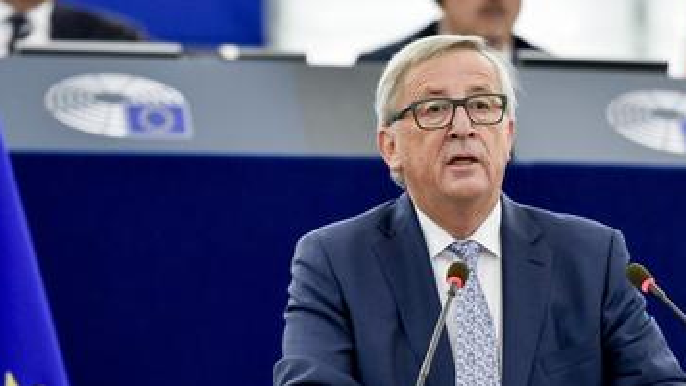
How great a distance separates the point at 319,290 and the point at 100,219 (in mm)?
2239

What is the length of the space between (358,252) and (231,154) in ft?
7.18

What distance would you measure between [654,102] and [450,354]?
10.8ft

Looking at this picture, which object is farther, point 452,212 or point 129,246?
point 129,246

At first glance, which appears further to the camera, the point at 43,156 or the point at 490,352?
the point at 43,156

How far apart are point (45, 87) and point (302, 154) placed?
0.63m

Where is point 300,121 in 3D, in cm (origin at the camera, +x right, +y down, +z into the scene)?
(-9, -15, 984)

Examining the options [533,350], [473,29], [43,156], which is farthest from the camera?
[473,29]

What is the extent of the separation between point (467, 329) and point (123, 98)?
2780mm

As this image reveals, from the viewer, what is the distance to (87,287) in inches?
363

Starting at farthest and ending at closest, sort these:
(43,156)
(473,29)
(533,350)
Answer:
(473,29) > (43,156) > (533,350)

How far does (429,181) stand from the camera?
23.6ft

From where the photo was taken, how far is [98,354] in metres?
9.20

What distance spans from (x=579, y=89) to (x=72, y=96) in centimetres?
126

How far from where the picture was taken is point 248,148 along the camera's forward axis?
31.6ft

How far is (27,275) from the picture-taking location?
8038 millimetres

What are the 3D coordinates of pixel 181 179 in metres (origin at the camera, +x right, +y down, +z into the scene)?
(-0.33, -0.03, 9.32)

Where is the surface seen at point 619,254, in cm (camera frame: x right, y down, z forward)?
(45, 10, 733)

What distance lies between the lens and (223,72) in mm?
10036

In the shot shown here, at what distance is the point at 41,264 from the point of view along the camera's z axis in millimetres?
9195

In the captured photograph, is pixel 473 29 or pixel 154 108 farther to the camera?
pixel 473 29

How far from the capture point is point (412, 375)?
697 centimetres

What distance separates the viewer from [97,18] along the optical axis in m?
11.9
